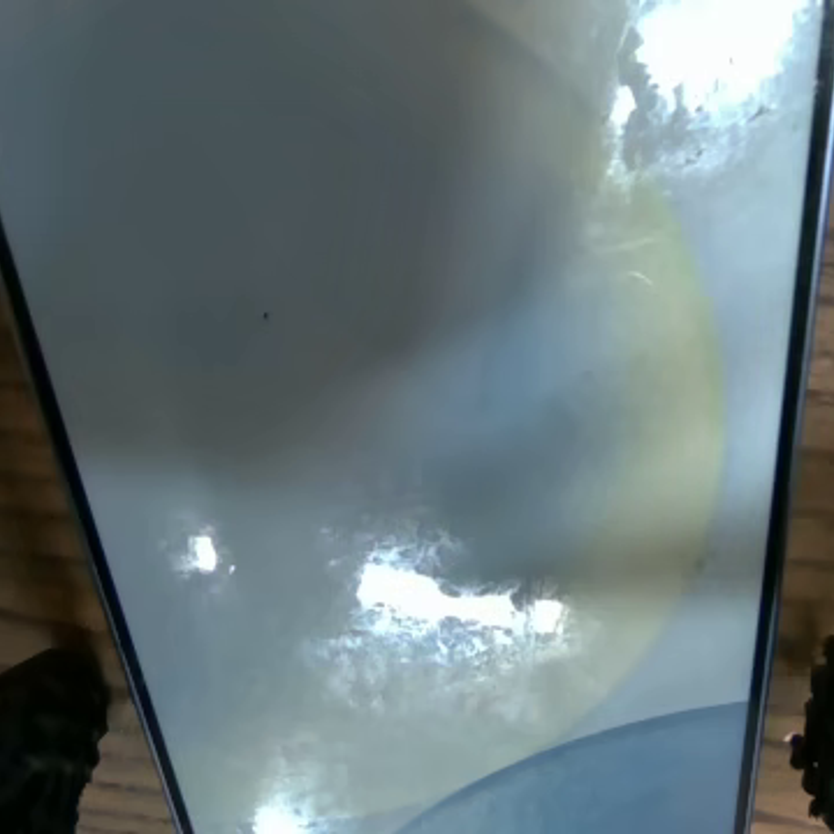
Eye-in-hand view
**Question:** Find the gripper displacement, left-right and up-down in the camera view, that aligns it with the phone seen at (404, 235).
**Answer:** Left 0.5 cm, then up 5.6 cm.

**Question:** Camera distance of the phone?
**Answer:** 7.5 cm.

